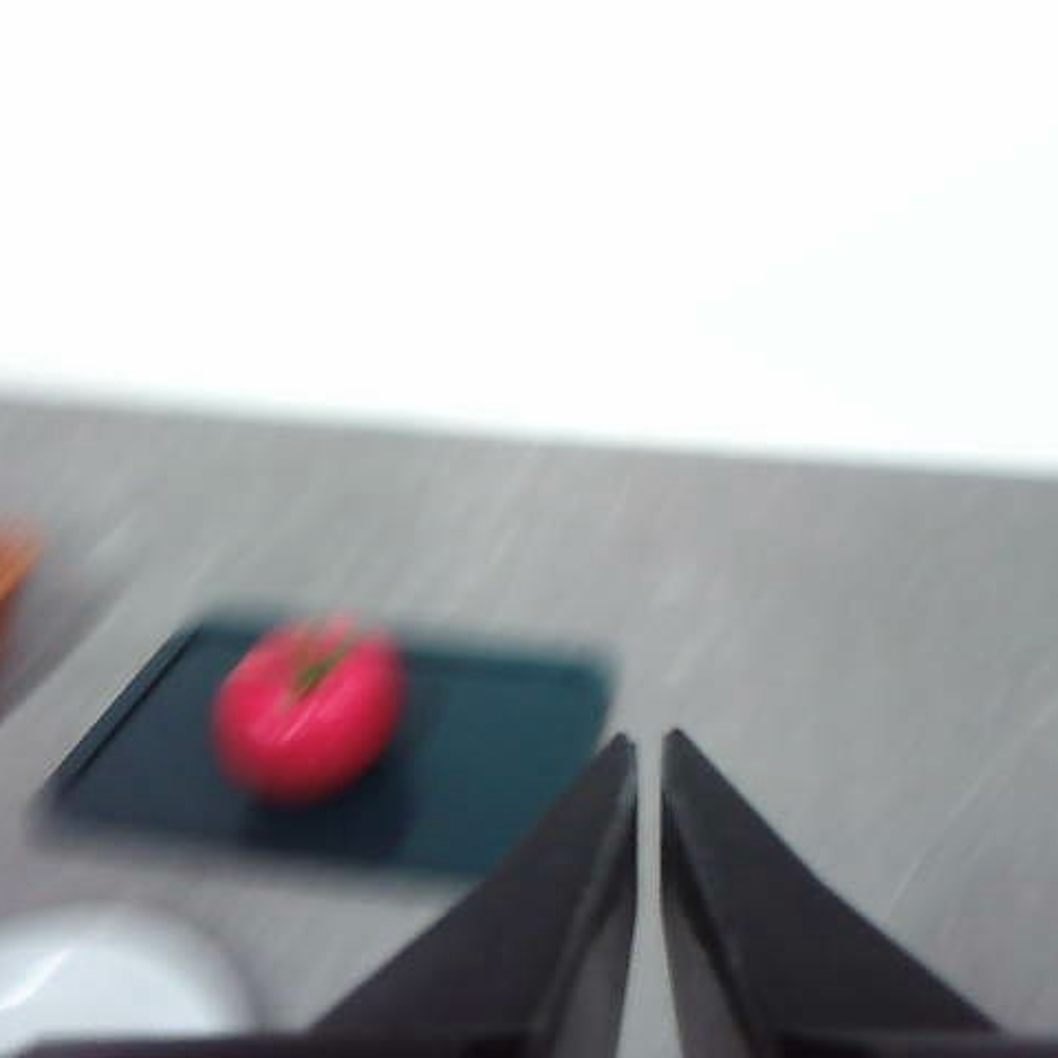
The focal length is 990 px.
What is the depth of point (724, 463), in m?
0.791
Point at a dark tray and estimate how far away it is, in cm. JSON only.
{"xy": [501, 726], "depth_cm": 54.4}
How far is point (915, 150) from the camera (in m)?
0.670
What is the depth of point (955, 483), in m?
0.771
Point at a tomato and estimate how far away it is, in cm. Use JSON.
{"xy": [309, 704], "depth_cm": 46.9}
